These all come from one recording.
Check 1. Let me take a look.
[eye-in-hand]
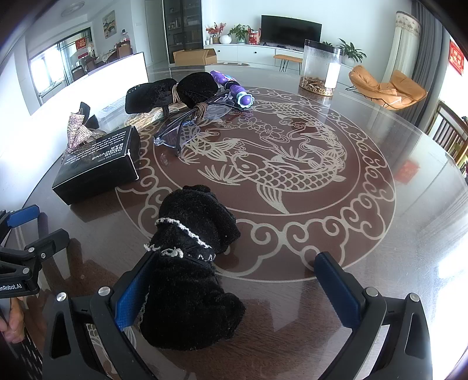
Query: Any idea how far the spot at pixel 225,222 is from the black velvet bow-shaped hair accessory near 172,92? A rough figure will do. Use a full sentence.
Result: The distance of the spot at pixel 225,222 from the black velvet bow-shaped hair accessory near 172,92 is about 19 centimetres.
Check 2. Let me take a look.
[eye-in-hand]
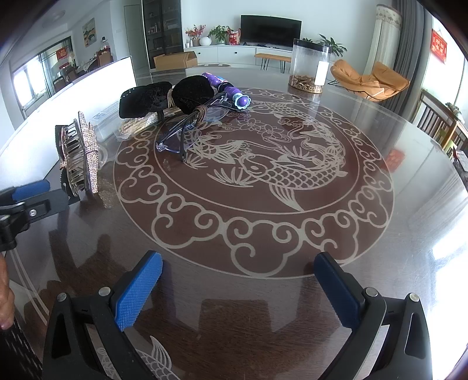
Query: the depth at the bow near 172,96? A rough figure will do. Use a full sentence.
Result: The bow near 172,96 appears at a camera distance of 19 centimetres.
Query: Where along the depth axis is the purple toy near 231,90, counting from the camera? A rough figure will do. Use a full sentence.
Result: The purple toy near 231,90 has a depth from the camera of 24 centimetres.
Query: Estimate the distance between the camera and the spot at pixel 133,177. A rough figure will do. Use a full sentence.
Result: From the viewpoint of this photo, the spot at pixel 133,177 is 16 centimetres away.
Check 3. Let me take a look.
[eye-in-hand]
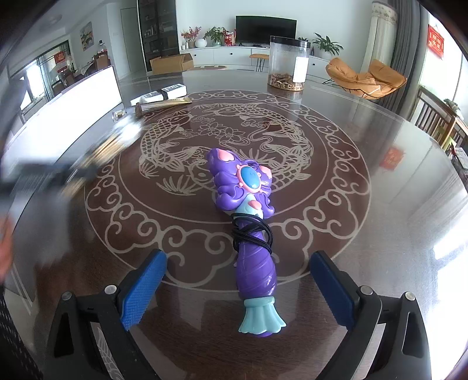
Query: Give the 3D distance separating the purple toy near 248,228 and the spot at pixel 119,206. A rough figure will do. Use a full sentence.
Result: The segment joining the purple toy near 248,228 and the spot at pixel 119,206 has a length of 13 centimetres.
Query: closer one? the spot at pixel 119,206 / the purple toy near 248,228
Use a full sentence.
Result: Looking at the spot at pixel 119,206 and the purple toy near 248,228, the camera sits closer to the purple toy near 248,228.
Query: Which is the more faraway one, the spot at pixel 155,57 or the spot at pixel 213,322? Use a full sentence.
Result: Looking at the spot at pixel 155,57 and the spot at pixel 213,322, the one further back is the spot at pixel 155,57.
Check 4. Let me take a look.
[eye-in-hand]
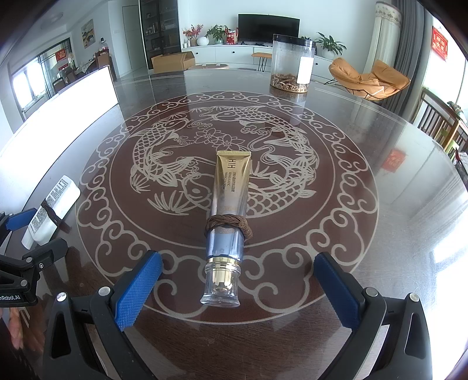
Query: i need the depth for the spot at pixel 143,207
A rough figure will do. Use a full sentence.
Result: The camera is separated from the spot at pixel 143,207 by 14 centimetres.
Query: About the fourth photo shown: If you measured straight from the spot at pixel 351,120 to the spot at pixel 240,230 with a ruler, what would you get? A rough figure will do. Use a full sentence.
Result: The real-world distance between the spot at pixel 351,120 and the spot at pixel 240,230 is approximately 29 centimetres.
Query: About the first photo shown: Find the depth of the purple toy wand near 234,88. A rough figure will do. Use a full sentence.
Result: Relative to the camera, the purple toy wand near 234,88 sits at a depth of 24 centimetres.
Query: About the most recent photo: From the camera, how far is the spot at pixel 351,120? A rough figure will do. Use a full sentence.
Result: The range from the camera to the spot at pixel 351,120 is 25 centimetres.
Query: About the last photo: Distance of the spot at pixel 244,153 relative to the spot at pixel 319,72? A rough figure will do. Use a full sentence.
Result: The distance separating the spot at pixel 319,72 and the spot at pixel 244,153 is roughly 270 centimetres.
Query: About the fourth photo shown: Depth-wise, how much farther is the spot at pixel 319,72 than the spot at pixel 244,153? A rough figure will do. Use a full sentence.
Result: Relative to the spot at pixel 244,153, the spot at pixel 319,72 is further back by 170 centimetres.
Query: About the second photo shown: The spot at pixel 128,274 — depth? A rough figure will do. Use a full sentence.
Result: The camera sees the spot at pixel 128,274 at a depth of 8 centimetres.
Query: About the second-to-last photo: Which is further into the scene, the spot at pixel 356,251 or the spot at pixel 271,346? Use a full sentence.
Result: Of the spot at pixel 356,251 and the spot at pixel 271,346, the more remote from the camera is the spot at pixel 356,251.
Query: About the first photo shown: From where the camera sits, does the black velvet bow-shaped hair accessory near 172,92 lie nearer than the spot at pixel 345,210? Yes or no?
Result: no
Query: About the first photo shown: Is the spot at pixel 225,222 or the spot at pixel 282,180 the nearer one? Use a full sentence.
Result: Comparing the spot at pixel 225,222 with the spot at pixel 282,180, the nearer to the camera is the spot at pixel 225,222.
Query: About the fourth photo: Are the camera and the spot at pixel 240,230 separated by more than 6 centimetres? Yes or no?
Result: yes
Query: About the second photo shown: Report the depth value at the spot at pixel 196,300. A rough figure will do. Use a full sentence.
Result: In camera coordinates, the spot at pixel 196,300 has a depth of 10 centimetres.
